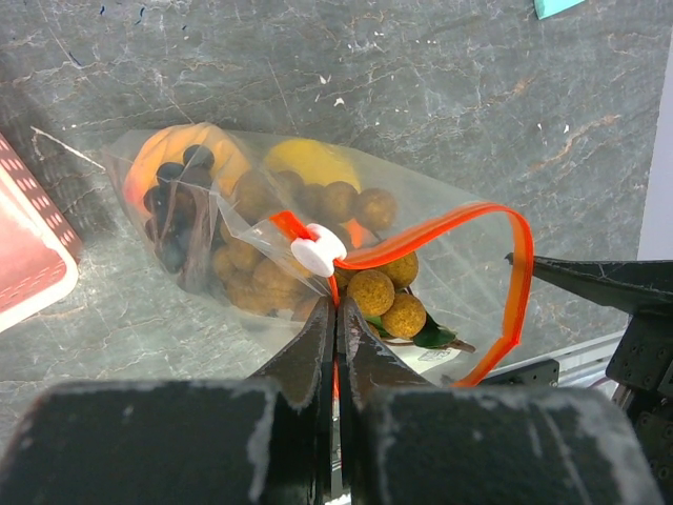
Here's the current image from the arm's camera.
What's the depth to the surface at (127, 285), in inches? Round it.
roughly 14 inches

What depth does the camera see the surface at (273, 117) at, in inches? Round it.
roughly 15 inches

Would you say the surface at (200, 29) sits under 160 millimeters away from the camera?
no

